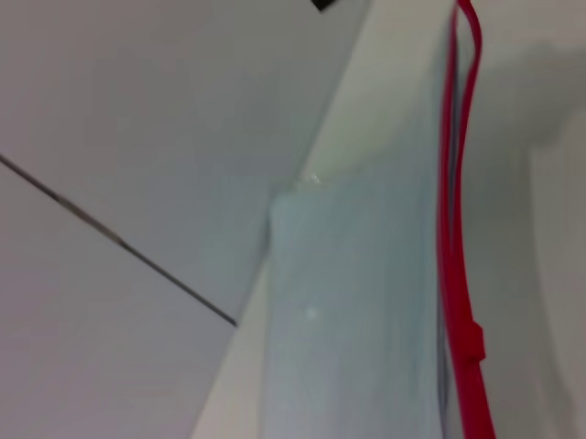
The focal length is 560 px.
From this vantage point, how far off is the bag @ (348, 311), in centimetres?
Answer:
~35.7cm
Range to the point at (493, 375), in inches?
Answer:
~10.8in
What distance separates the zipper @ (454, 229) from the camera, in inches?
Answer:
~13.3in
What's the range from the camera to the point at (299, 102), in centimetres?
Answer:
~47.8cm
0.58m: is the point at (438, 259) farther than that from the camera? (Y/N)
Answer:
N
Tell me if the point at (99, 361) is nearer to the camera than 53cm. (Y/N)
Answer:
Y
